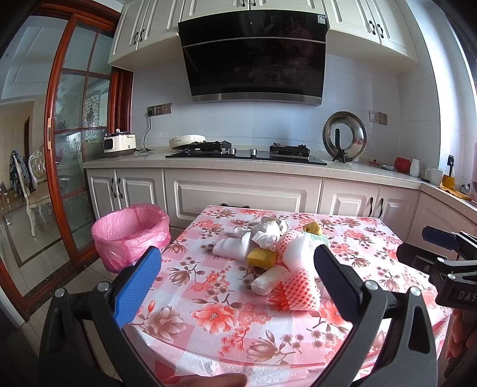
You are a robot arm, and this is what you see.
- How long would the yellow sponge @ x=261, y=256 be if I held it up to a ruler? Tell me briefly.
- Looks like 2.8 inches.
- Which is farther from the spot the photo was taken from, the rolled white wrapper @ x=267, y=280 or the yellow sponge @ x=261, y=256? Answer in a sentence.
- My answer is the yellow sponge.
